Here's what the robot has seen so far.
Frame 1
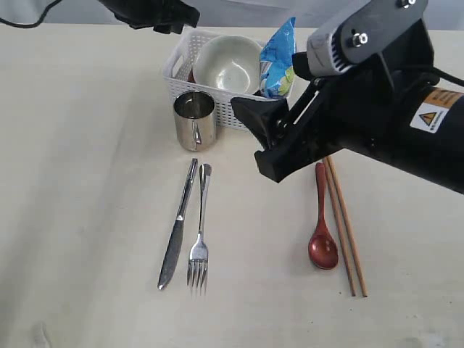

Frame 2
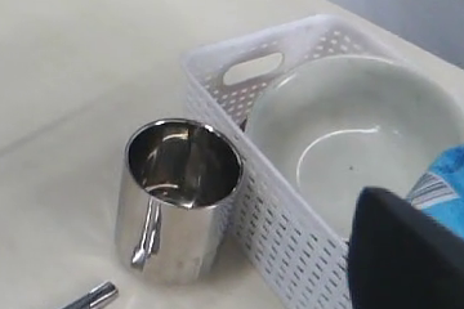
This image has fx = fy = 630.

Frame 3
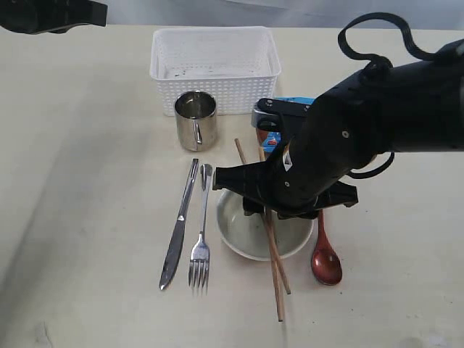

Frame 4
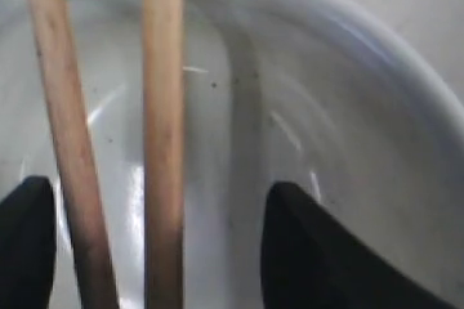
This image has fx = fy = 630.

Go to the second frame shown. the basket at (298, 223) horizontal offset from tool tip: right by 8.2 cm
